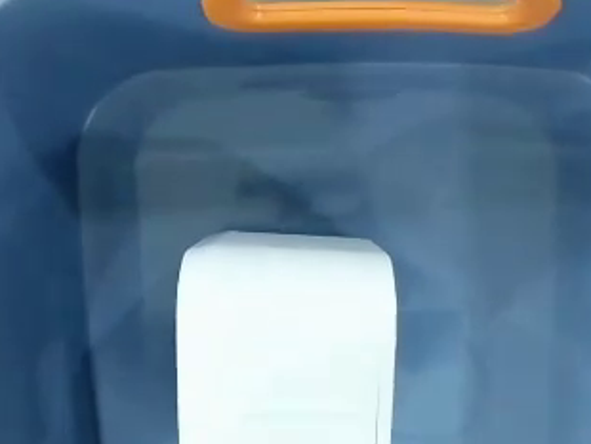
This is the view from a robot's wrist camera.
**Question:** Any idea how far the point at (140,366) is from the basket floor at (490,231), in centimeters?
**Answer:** 12.8 centimeters

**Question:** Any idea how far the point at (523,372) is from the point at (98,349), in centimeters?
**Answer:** 14.9 centimeters

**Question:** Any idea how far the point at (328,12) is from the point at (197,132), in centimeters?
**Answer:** 7.5 centimeters

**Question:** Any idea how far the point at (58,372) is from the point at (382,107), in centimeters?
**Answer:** 13.3 centimeters

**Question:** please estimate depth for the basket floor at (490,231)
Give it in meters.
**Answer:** 0.227 meters or so.

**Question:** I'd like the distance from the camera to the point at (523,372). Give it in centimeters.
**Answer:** The point at (523,372) sits about 23.0 centimeters away.

